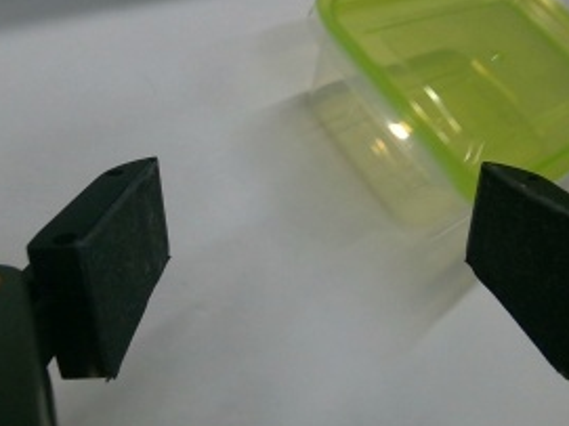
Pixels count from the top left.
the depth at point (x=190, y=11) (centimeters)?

Around 22.1 centimeters.

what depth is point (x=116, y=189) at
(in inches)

Roughly 3.3 inches from the viewpoint.

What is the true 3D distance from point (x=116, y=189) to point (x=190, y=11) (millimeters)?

They're about 167 millimeters apart.

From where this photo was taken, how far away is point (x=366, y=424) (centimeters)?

Maybe 14.8 centimeters.

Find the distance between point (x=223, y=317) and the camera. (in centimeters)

15.1 centimeters from the camera.

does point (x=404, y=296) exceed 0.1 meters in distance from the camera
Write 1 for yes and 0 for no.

1

